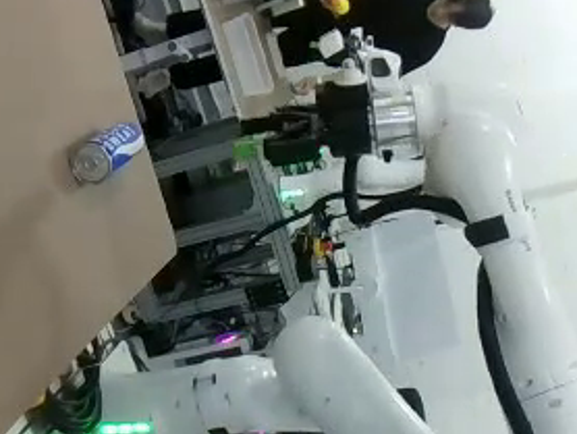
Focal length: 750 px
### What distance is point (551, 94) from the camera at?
404.9cm.

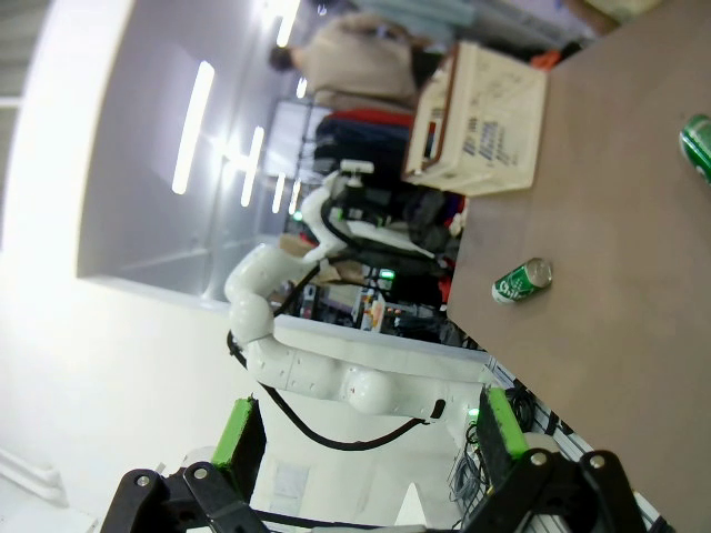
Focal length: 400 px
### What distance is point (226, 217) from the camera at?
338.7cm.

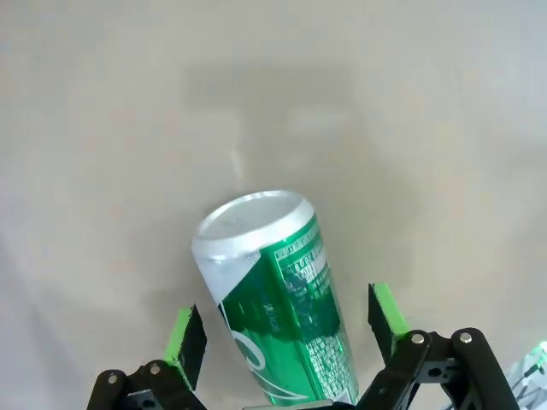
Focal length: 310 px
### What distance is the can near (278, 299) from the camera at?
11.5cm.

